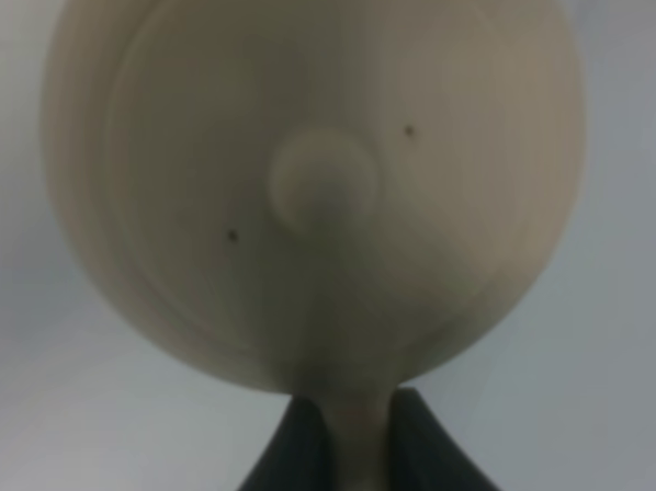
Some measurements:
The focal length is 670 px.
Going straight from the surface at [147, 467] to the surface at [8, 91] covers 186 mm.
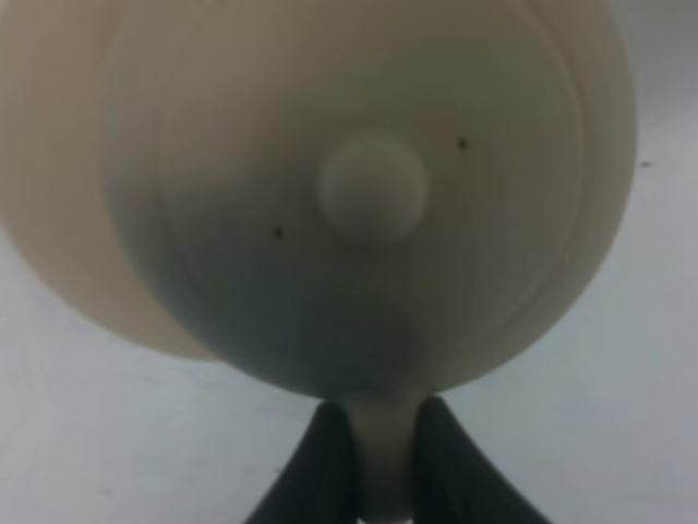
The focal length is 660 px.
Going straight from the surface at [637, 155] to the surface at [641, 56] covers 25 mm.
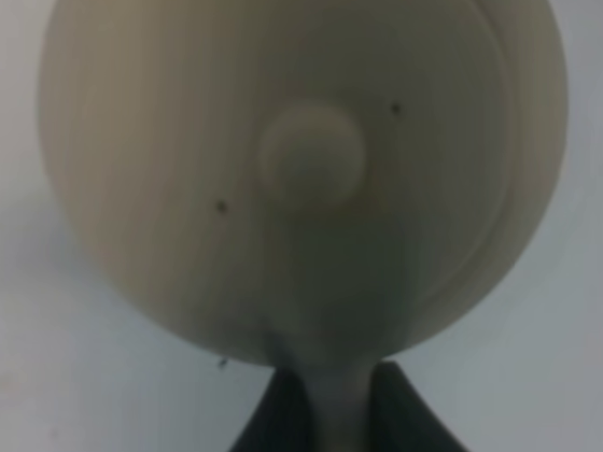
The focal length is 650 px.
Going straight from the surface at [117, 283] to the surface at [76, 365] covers 30 mm.
